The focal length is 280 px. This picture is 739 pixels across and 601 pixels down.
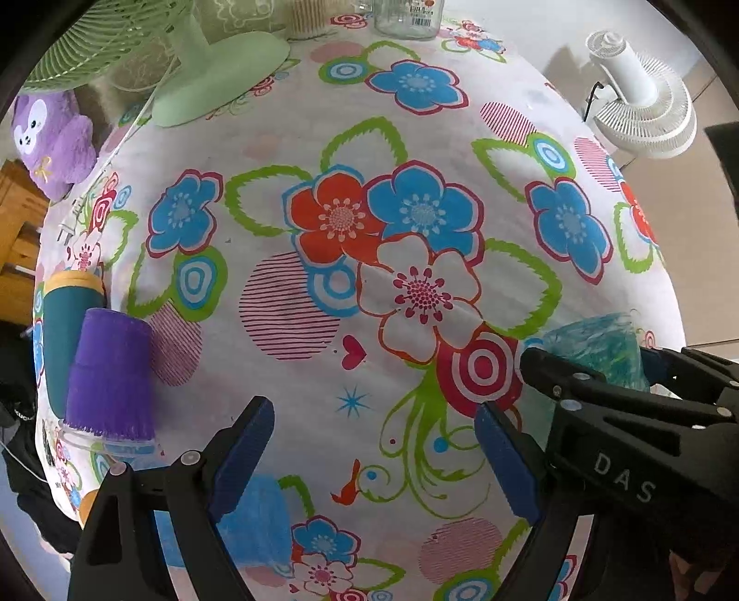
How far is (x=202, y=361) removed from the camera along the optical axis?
6.07 inches

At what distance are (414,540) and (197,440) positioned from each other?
152 mm

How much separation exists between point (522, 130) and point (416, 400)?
0.761 ft

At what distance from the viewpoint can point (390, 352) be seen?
0.15m

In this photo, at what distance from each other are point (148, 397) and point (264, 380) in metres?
0.08

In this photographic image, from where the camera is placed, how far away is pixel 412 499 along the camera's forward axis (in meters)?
0.14

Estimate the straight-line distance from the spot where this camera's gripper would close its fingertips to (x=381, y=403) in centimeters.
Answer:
2.2

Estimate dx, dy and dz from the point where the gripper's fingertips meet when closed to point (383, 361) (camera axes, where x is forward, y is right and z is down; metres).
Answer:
(0.022, 0.007, -0.013)

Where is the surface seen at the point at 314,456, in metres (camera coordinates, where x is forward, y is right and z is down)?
(0.146, -0.033, 0.076)

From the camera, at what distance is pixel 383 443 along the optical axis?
147mm

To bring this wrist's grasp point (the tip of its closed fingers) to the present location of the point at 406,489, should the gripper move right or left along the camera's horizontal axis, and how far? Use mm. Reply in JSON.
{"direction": "right", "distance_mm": 20}

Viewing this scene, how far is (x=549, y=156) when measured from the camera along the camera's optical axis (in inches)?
6.74

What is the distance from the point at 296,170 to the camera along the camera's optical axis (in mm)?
171

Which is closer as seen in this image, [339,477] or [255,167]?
[339,477]

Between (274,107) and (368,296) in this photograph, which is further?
(274,107)

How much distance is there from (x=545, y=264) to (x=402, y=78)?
0.20m

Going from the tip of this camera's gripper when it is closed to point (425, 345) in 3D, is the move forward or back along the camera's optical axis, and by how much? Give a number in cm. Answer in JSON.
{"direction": "forward", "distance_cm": 2.3}

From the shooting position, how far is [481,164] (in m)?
0.17

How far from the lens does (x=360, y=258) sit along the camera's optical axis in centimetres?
16.1

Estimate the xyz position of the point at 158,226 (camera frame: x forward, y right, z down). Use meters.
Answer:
(0.169, -0.170, -0.076)

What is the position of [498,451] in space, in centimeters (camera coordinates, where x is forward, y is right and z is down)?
(8.8, 4.6, 4.7)

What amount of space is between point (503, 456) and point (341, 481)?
9.8cm

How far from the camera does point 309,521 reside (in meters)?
0.14

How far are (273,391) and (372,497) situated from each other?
84 mm

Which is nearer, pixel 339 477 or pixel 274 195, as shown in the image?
pixel 339 477
